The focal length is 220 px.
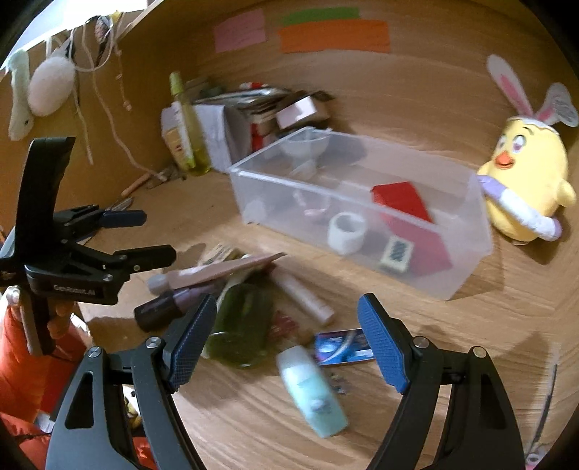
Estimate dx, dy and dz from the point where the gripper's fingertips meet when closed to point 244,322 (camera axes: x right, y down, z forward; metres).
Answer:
(-0.030, 0.021, 0.018)

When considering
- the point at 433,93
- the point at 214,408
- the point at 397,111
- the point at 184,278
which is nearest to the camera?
the point at 214,408

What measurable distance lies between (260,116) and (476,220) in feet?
1.152

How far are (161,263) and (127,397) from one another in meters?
0.132

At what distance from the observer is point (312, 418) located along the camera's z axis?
0.109m

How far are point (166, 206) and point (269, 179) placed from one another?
238mm

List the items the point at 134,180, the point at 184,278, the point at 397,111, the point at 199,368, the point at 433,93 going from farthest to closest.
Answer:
the point at 134,180, the point at 397,111, the point at 433,93, the point at 184,278, the point at 199,368

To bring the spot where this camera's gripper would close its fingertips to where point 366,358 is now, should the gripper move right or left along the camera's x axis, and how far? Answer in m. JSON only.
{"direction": "right", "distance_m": 0.058}

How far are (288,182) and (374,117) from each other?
268mm

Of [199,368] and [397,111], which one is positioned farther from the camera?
[397,111]

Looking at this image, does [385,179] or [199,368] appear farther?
[385,179]

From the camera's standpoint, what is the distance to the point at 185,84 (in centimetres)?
35.9

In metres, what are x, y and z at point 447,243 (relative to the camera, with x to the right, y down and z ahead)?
(0.119, 0.003, 0.133)

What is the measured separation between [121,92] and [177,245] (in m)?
0.375

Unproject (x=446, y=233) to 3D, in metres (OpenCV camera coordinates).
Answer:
(0.115, -0.005, 0.130)

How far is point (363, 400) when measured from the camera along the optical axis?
0.398 ft

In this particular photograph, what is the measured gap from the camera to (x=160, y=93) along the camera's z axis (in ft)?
1.242

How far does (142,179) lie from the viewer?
0.430 metres

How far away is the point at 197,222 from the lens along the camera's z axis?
29.8cm

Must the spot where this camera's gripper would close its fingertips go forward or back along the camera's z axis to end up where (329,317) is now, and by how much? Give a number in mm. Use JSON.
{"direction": "forward", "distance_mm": 34}

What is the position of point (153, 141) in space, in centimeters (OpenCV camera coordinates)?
(-30.9, -23.1, 42.3)

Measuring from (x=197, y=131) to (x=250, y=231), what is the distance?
25.1 centimetres

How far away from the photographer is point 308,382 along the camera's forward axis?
0.127 meters

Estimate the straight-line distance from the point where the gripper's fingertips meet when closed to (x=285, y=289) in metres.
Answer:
0.064

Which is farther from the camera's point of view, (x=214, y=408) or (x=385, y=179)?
(x=385, y=179)

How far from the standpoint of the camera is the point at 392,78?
0.880ft

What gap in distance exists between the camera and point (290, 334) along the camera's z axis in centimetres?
16.6
